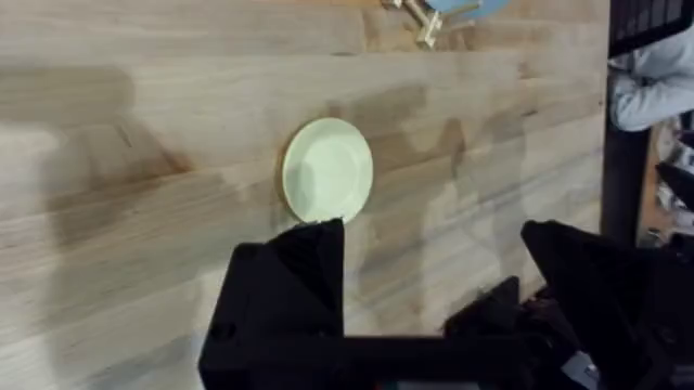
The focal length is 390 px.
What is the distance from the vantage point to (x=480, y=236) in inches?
24.23

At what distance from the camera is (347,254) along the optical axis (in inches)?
17.49

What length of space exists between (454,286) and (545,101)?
375 mm

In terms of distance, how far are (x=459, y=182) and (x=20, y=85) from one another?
1.599 feet

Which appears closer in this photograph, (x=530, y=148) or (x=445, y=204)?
(x=445, y=204)

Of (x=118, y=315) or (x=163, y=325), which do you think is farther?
(x=163, y=325)

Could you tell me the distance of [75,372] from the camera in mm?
290

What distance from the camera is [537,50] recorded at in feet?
2.160

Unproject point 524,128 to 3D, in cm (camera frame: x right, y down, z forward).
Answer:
(30.2, -11.8, 66.1)

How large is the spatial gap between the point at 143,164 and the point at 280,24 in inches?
6.90

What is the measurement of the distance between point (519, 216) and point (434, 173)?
0.826 feet

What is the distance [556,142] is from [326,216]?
54.4 cm

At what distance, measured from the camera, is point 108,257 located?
11.65 inches

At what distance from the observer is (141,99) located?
0.980 feet

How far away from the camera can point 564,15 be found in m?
0.706

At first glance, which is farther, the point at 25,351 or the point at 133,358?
the point at 133,358

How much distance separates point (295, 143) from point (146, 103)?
133 mm

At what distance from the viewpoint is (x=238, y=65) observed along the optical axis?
343mm

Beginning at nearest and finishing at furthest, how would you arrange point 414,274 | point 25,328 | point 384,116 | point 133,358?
point 25,328, point 133,358, point 384,116, point 414,274

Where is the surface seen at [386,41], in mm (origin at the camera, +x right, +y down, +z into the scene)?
(48, -178, 448)

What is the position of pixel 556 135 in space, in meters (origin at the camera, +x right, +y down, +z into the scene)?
(0.399, -0.118, 0.740)

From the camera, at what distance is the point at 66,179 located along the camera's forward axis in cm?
27.5

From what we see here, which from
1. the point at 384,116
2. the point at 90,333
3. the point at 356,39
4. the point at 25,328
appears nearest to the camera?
the point at 25,328
